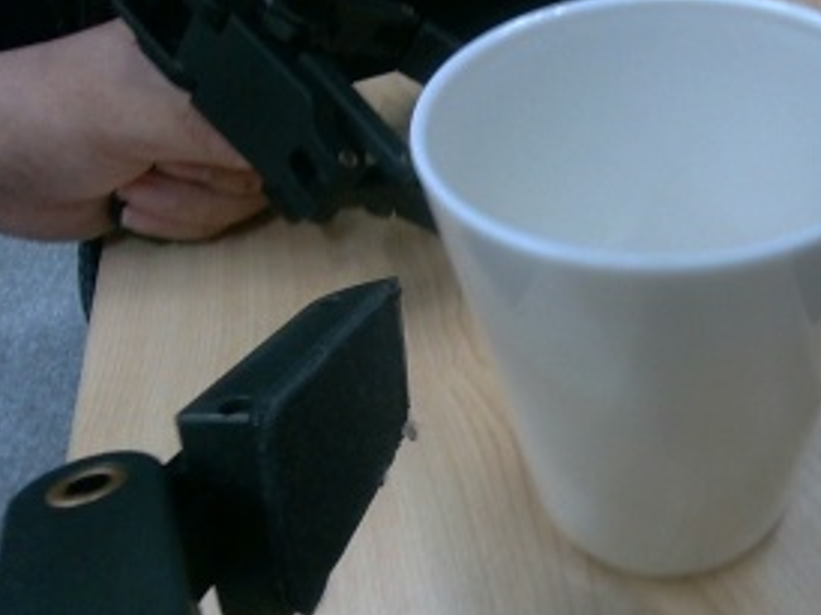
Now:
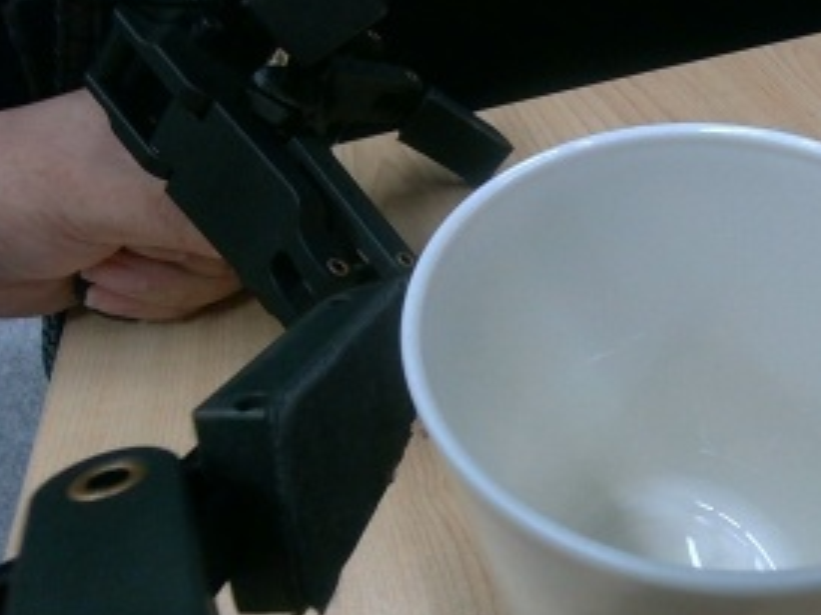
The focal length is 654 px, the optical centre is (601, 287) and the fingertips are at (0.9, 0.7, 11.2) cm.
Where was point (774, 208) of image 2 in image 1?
[725, 70]
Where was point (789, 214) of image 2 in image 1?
[738, 75]
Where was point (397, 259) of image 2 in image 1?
[401, 159]
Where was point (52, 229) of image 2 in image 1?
[92, 145]
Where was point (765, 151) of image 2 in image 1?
[720, 10]
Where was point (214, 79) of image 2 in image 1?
out of view
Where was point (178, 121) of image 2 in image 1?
[199, 35]
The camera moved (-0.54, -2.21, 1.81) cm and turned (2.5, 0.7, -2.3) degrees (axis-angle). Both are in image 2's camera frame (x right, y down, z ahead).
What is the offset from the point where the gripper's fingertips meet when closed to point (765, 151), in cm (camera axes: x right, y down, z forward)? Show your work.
Match in image 1: (720, 10)
Lens distortion: small
Corrected for the turn = (720, 10) rotated by (-2.5, -0.7, 2.3) degrees = (720, 48)
Shift in y = 48 - 151 = -103 px
Pixels from centre = 48 - 287 = -239 px
Depth = (focal length · move down - pixels from centre · move ahead) / shift = (654 · (-2.21) - (-239) · 1.81) / (-103) = (-1445.34 - (-432.59)) / (-103) = -1012.75 / (-103) = 9.8 cm
Right of the camera = (x - centre x) · depth / focal length = (765 - 601) · 9.8 / 654 = 2.5 cm
Down from the camera = (y - centre y) · depth / focal length = (151 - 287) · 9.8 / 654 = -2.0 cm
From the fingertips = (right, down, depth) - fingertips = (2.5, -2.0, 9.8) - (0.9, 0.7, 11.2) = (1.6, -2.7, -1.4) cm
Between the fingers? no
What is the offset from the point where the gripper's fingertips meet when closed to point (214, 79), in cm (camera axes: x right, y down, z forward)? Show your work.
Match in image 1: out of view, so can't triangulate
Estimated depth ≈ 15.6 cm
Right of the camera = (x - centre x) · depth / focal length = (214 - 601) · 15.6 / 654 = -9.2 cm
Down from the camera = (y - centre y) · depth / focal length = (79 - 287) · 15.6 / 654 = -5.0 cm
From the fingertips = (right, down, depth) - fingertips = (-9.2, -5.0, 15.6) - (0.9, 0.7, 11.2) = (-10.1, -5.7, 4.4) cm
Between the fingers? no
